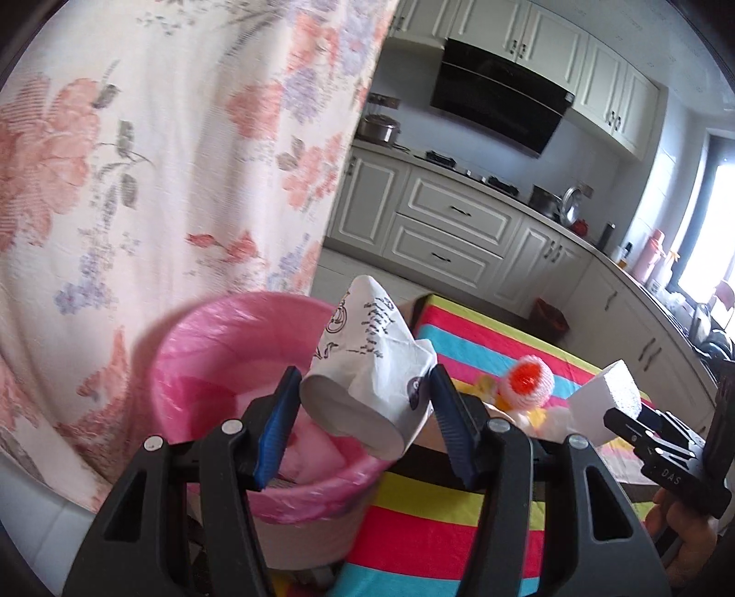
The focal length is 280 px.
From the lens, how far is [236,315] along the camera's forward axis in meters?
0.31

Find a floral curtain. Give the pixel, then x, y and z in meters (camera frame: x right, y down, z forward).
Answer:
[161, 161], at (-0.173, -0.119, 0.172)

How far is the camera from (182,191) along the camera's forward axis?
210 mm

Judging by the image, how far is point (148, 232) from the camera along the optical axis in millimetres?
194

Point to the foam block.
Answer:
[607,395]

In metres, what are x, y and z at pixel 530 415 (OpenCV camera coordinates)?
(0.261, 0.178, 0.366)

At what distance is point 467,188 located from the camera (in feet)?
4.92

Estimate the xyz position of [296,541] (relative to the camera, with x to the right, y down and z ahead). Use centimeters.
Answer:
(-6.5, 22.5, 19.0)

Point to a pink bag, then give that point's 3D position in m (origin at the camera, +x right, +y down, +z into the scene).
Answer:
(221, 363), at (-0.185, 0.079, 0.325)

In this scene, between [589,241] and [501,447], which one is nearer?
[501,447]

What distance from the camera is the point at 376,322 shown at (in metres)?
0.12

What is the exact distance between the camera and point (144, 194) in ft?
0.56

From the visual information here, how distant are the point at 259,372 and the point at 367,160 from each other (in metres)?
1.55

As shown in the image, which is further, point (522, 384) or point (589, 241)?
point (589, 241)

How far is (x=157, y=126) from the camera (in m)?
0.15

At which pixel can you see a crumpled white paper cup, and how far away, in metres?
(368, 363), 0.101 metres

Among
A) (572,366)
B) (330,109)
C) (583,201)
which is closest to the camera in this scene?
(330,109)

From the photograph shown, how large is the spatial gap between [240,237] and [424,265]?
162.3 centimetres

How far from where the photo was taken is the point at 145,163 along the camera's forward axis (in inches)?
6.21

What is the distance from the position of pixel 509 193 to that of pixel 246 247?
1.79 meters

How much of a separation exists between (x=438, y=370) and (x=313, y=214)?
46.9 cm
